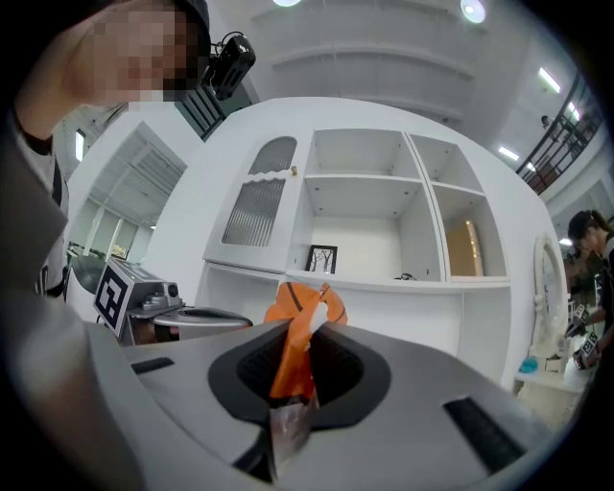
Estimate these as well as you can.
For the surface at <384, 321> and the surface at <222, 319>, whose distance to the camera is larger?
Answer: The surface at <384, 321>.
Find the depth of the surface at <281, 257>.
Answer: 13.9 in.
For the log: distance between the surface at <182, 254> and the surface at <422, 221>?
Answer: 49.6 in.
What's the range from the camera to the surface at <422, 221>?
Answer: 14.5 in.
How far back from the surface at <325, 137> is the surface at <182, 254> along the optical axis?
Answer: 8.6 in.
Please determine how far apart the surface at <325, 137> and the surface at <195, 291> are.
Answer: 40.5 in.
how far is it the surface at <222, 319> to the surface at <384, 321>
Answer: 20.6 in.
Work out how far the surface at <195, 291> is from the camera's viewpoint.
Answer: 26.0 in.
